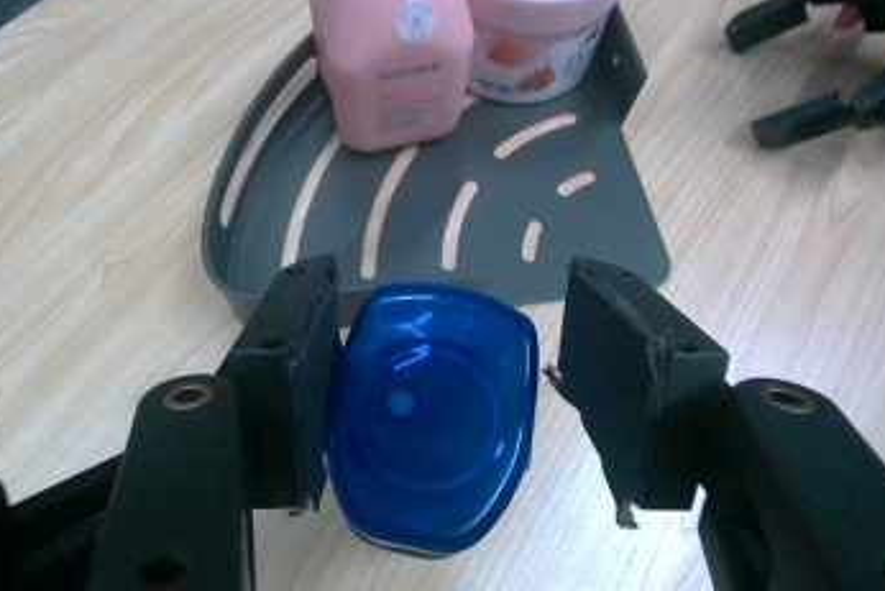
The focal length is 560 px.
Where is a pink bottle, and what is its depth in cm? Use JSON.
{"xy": [392, 21], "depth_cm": 23.0}
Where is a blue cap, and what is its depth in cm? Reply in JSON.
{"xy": [433, 397], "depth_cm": 8.6}
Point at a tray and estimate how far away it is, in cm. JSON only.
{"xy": [474, 208], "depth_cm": 29.5}
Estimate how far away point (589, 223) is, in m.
0.290
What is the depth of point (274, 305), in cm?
8.9
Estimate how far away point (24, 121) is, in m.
0.319
